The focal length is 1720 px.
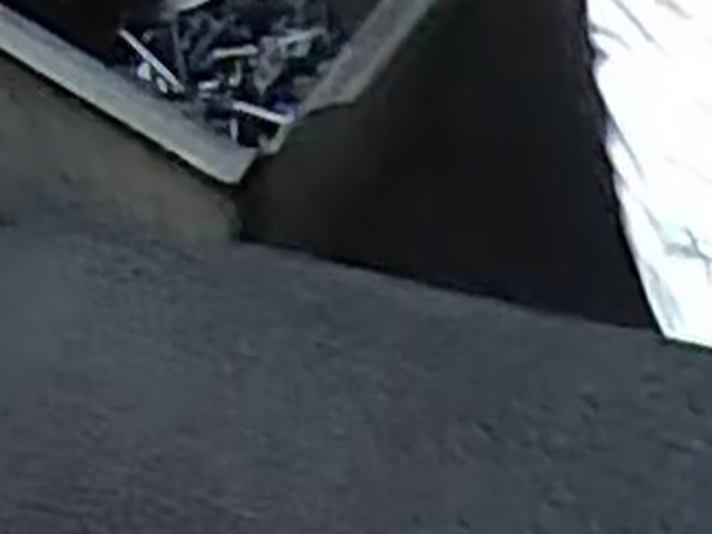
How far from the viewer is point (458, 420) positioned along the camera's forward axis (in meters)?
0.452

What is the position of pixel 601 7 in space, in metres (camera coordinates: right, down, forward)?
(0.108, -0.114, 0.754)

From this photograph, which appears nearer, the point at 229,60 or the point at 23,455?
the point at 23,455

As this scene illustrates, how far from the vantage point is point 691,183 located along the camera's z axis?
2.441 feet

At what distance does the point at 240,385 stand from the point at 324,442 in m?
0.028

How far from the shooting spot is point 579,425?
1.488ft

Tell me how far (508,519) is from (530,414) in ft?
0.110

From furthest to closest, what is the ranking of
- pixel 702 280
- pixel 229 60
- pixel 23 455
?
pixel 229 60
pixel 702 280
pixel 23 455

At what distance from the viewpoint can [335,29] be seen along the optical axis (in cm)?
94.1

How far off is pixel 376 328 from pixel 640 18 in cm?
29.9

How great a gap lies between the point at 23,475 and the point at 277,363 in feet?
0.250

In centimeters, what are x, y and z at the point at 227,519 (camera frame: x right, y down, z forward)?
(-3.3, 6.5, 44.8)

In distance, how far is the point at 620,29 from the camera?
745 mm

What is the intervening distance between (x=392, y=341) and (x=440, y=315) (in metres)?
0.027

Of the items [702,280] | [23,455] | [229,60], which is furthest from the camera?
[229,60]

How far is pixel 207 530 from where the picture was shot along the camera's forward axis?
17.69 inches

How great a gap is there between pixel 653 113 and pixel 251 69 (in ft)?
0.868

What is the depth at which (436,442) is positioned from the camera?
1.470 ft

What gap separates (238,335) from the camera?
0.468 metres

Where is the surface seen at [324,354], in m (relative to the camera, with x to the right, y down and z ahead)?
(-0.009, 0.023, 0.462)

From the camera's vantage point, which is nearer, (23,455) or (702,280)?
(23,455)

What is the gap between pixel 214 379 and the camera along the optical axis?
1.508 ft
